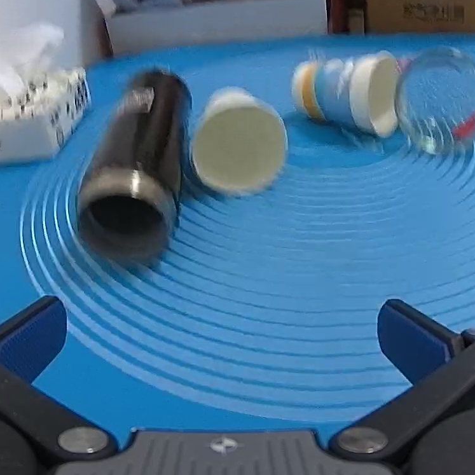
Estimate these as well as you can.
The horizontal direction the white paper cup near (238, 151) must move in the image to reach the tissue box near (30, 121) is left.
Left/right direction to push the blue-and-yellow paper cup near (343, 93) to the white paper cup near (238, 151): left.
If the black flask were picked up and set down at the tissue box near (30, 121), it would have traveled across the image to the left.
The way the blue-and-yellow paper cup near (343, 93) must go, vertically in the frame, to land at the black flask is down.
the depth move for the black flask to reach the tissue box near (30, 121), relative to the camera, is farther
